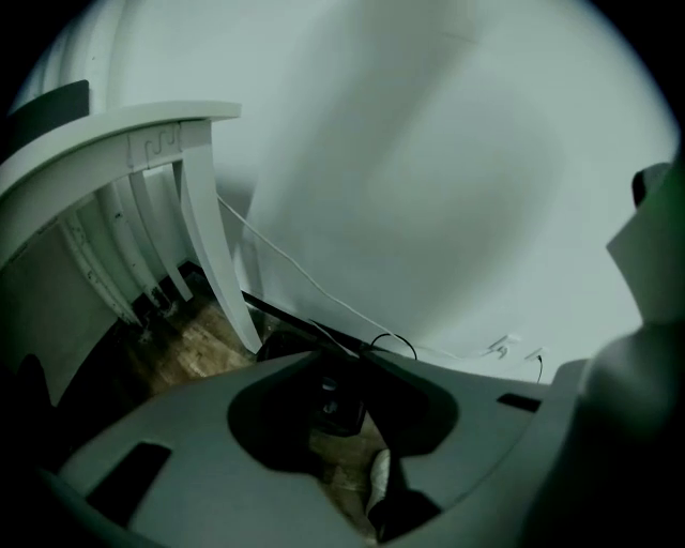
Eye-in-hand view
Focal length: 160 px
Is the pale wall @ (450, 161) further back in the scene than the spot at (398, 222)?
Nope

For this image, is the spot at (225, 221) less than 10 in away from the camera?
Nope

please estimate depth for the spot at (221, 206)
Answer in inches. Tell me briefly.
That's 16.4 in.

Need depth of the spot at (341, 127) from the camera. Answer in inches. Tell me briefly.
The spot at (341, 127) sits about 9.1 in away.

Say how far the pale wall @ (450, 161) is from the spot at (443, 352). Answer in inches. Tell me briefly.
About 24.4 in.

Let me know the depth of the spot at (330, 181). Answer in inches. Tell me briefly.
The depth is 11.8 in.

What's the spatial distance between the spot at (330, 181) and the spot at (225, 221)? Answer in inches. Tell me briefly.
I get 15.5 in.

Depth ordering question: the spot at (288, 137) in front of the spot at (443, 352) relative to the camera?
Yep

